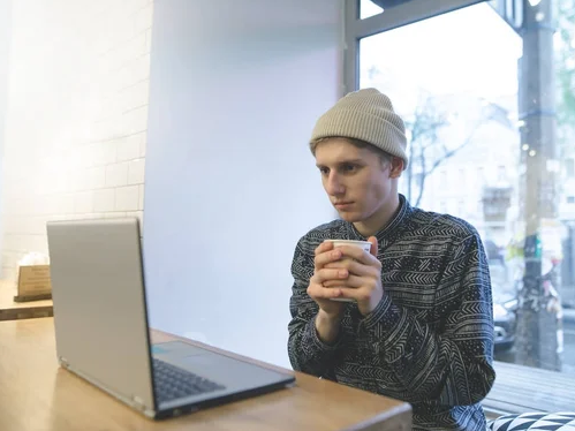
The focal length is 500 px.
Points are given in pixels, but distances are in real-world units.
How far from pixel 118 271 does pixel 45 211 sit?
7.25ft

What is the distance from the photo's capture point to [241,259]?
2.07 meters

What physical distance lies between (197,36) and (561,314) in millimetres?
1697

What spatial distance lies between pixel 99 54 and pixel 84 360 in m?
1.76

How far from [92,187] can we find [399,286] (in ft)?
5.14

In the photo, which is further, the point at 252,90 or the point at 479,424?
the point at 252,90

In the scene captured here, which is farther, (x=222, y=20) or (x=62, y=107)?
(x=62, y=107)

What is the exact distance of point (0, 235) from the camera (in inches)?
120

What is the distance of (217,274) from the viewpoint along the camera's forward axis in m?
1.98

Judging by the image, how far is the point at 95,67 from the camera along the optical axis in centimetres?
226

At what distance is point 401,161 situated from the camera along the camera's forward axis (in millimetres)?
1194

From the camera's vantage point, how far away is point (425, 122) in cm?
225

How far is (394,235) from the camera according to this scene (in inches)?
46.4

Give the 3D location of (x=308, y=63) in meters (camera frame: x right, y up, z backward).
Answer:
(0.10, 0.72, -2.38)

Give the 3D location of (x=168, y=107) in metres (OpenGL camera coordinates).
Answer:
(-0.44, 0.40, -1.86)

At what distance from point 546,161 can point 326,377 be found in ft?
3.92

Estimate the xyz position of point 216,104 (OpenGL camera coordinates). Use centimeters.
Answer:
(-28, 44, -200)

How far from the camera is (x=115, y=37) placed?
2.09m

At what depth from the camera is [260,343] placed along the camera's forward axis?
2129 millimetres

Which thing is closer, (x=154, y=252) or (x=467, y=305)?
(x=467, y=305)

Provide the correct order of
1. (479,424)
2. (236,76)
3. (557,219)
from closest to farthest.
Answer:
(479,424) → (557,219) → (236,76)

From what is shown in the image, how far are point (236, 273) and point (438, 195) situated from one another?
928 millimetres

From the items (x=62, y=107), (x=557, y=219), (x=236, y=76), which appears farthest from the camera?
(x=62, y=107)
